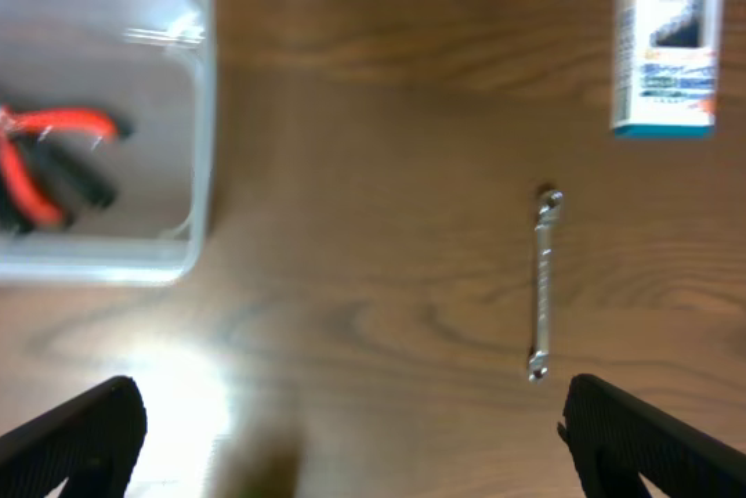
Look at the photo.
| remaining stroke from the gripper tips to the silver wrench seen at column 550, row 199 (mm) | 297 |
| end effector tip to the blue-and-white screwdriver box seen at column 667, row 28 distance (mm) | 440 |
| the silver wrench lateral displacement relative to the gripper (mm; use signs: + is right) | 175 |
| the container seen at column 115, row 54 vert. offset from the gripper's centerline, wrist cam (mm; positive means up) | 64 |
| L/R of the container seen at column 115, row 54 w.r.t. gripper | left |
| depth to the container seen at column 115, row 54 (mm) | 336 |
